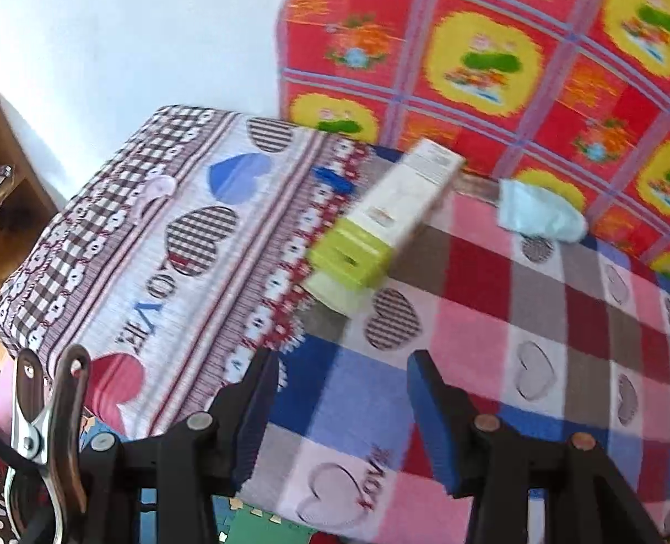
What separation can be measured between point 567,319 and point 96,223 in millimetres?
520

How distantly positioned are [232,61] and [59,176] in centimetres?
81.9

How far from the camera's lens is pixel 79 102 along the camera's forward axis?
0.47 m

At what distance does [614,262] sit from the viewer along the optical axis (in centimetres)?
34.6

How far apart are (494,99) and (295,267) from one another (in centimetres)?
27.0

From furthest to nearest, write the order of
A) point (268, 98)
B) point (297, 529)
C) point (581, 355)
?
point (297, 529)
point (268, 98)
point (581, 355)

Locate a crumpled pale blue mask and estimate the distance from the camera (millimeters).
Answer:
[539, 217], 331 millimeters

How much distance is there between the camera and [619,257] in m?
0.35

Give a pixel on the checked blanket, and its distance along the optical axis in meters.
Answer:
[470,280], 0.310 meters

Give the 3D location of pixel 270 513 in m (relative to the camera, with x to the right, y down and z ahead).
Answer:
(-0.047, 0.175, 0.196)

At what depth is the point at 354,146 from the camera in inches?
15.22

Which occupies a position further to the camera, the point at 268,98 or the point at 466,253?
the point at 268,98

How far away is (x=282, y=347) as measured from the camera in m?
0.26

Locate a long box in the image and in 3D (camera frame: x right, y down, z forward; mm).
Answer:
(390, 219), at (48, -45, 287)

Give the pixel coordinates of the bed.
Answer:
(492,335)

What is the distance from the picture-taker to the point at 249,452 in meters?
0.08

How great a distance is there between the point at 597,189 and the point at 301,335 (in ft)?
1.28

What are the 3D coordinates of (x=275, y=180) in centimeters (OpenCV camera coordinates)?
(-6.5, -10.0, 35.5)

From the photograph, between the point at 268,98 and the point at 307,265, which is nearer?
the point at 307,265

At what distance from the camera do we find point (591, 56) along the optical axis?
0.20m

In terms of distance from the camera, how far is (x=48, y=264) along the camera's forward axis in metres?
0.27
